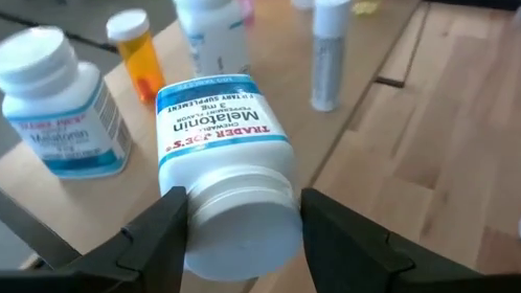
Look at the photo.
(1) Coming at the orange vial from the side opposite the gripper: is that from the left or right in the image?
[A] left
[B] right
Solution: [A]
(2) Does moving the orange vial to the image centre require decreasing its x-coordinate?
[A] yes
[B] no
Solution: [B]
